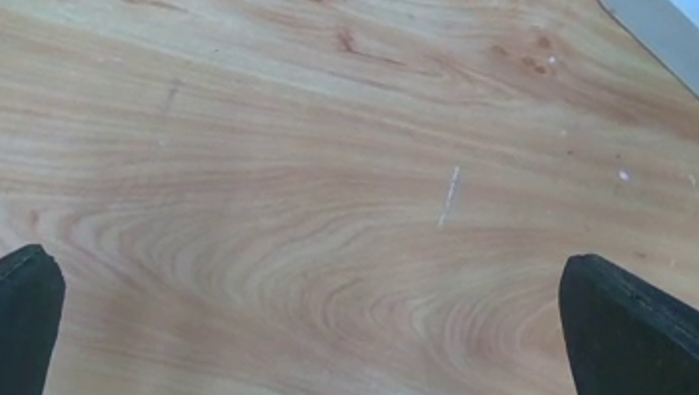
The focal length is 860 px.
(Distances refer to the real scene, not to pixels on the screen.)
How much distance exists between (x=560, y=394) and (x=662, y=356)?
20.5 centimetres

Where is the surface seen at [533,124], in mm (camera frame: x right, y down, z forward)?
(67, -27, 319)

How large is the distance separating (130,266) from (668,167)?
0.668ft

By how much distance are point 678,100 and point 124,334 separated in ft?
0.74

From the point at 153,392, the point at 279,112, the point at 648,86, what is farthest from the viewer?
the point at 648,86

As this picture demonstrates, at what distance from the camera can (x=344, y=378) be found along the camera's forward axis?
285 millimetres

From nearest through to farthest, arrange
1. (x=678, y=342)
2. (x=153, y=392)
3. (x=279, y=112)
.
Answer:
(x=678, y=342) → (x=153, y=392) → (x=279, y=112)

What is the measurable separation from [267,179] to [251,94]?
0.03 m

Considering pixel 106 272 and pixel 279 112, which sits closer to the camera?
pixel 106 272

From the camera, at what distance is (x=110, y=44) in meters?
0.28

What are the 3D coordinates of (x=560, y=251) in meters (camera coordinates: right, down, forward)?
(0.076, 0.019, 0.314)

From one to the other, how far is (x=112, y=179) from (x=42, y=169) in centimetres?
2.2

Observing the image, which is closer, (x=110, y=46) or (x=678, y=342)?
(x=678, y=342)

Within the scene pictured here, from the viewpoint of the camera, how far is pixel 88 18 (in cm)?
28.2

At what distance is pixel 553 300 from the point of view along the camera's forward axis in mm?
310

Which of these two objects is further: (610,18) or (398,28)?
(610,18)

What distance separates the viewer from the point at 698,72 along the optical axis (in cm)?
32.8

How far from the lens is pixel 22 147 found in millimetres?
269

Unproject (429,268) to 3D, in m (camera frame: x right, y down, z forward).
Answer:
(0.027, 0.024, 0.299)

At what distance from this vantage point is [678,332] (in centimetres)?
10.7

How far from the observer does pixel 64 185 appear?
27.1 centimetres

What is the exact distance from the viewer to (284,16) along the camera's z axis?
30.1 cm

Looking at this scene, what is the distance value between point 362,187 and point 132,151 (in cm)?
7.9
